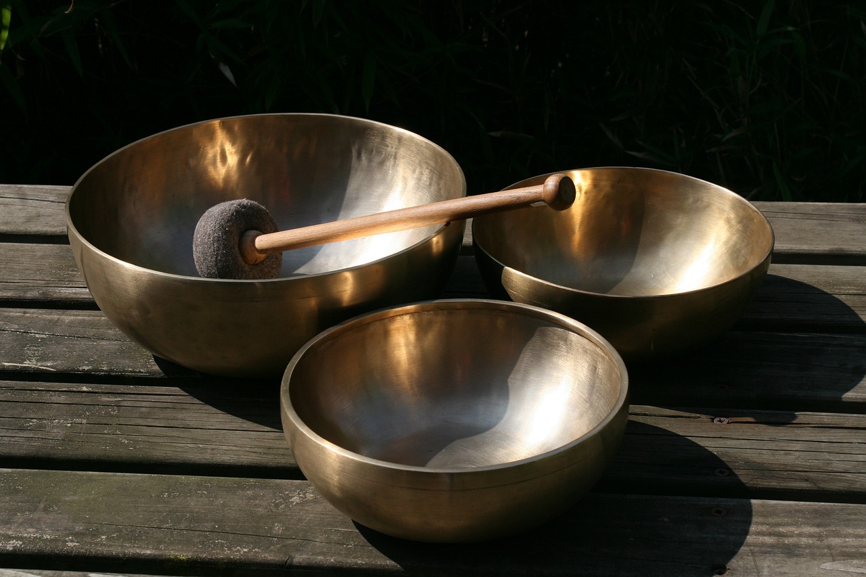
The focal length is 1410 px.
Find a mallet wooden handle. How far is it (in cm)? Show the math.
Position in the image: (407, 218)
Opposite edges: (241, 249), (574, 187)
Size in pixels = √((574 − 241)² + (249 − 187)²) = 339 px
Physical size ≈ 22.8 cm
Distance from the camera = focal length × physical size ÷ size in pixels = 1410 × 22.8 ÷ 339 = 94.8 cm
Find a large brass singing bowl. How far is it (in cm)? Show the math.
Position in the image: (299, 194)
Opposite edges: (77, 260), (465, 194)
Size in pixels = √((465 − 77)² + (260 − 194)²) = 394 px
Physical size ≈ 30.3 cm
Distance from the camera = focal length × physical size ÷ size in pixels = 1410 × 30.3 ÷ 394 = 108.4 cm
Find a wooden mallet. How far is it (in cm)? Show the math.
Position in the image: (263, 244)
Opposite edges: (193, 249), (575, 192)
Size in pixels = √((575 − 193)² + (249 − 192)²) = 386 px
Physical size ≈ 26.7 cm
Distance from the camera = focal length × physical size ÷ size in pixels = 1410 × 26.7 ÷ 386 = 97.5 cm
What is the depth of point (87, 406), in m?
0.95
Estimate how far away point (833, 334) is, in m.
1.02
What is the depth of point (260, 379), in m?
0.95
